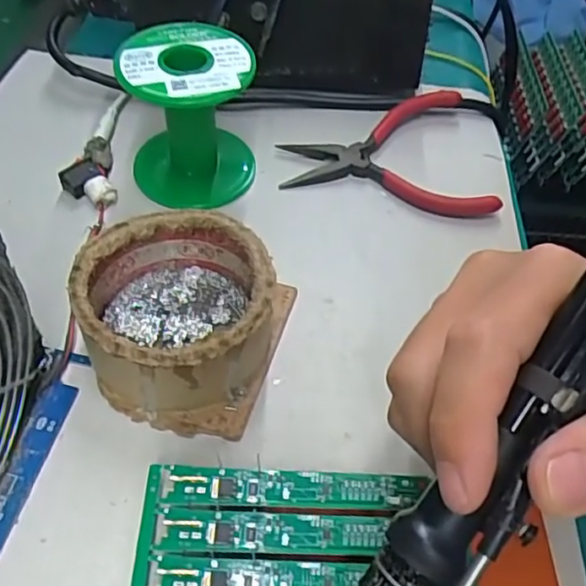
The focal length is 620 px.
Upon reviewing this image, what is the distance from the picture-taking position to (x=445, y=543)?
0.566 ft

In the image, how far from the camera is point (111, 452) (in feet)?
0.85

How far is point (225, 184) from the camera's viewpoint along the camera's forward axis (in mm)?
362

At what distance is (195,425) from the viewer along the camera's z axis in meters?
0.27

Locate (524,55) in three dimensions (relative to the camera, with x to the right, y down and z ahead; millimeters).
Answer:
(263, -269, 707)

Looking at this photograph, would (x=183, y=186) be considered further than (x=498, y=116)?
No

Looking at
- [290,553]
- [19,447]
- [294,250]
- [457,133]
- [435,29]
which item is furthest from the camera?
[435,29]

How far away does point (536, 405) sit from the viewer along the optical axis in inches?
6.80

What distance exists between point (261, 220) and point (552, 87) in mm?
526

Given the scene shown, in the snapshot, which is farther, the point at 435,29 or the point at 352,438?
the point at 435,29

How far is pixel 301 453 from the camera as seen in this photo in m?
0.27

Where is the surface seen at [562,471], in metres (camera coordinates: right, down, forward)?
(0.067, 0.045, 0.156)

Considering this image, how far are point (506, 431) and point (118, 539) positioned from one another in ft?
0.50

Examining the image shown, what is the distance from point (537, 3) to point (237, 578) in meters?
0.95

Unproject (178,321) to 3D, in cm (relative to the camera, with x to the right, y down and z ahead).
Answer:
(-5.4, 1.3, 29.5)

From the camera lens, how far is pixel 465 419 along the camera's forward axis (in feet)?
0.54

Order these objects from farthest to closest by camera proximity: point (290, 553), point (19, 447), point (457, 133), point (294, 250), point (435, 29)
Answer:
point (435, 29)
point (457, 133)
point (294, 250)
point (19, 447)
point (290, 553)

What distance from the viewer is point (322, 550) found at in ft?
0.75

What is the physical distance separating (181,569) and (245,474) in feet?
0.13

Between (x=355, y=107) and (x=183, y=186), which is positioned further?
(x=355, y=107)

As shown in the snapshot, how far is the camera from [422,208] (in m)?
0.35

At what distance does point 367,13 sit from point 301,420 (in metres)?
0.25

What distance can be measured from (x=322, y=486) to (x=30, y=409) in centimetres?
12.8
